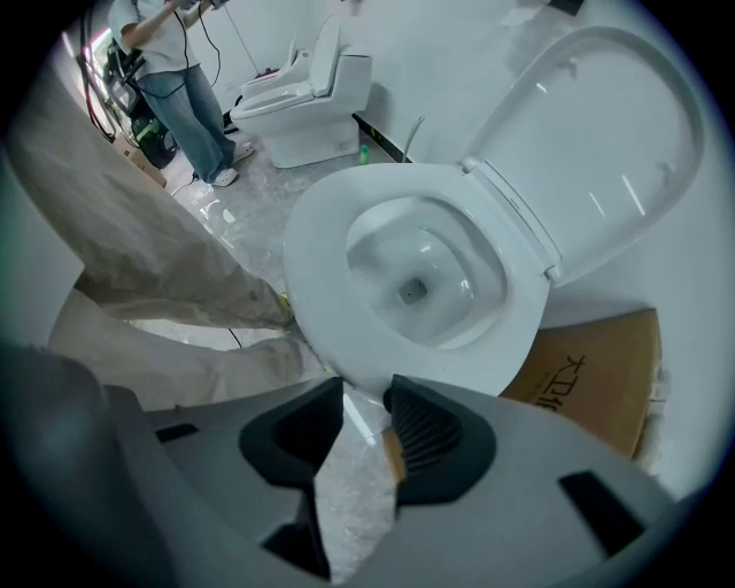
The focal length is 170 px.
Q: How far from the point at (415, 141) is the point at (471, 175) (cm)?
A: Approximately 68 centimeters.
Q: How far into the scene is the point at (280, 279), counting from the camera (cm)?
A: Its depth is about 72 centimeters.
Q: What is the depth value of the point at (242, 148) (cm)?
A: Roughly 91 centimeters.
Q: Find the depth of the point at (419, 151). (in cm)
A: Maybe 77 centimeters.
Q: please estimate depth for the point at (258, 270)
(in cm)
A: The point at (258, 270) sits about 73 centimeters away.
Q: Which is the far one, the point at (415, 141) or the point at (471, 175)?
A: The point at (415, 141) is the farther one.
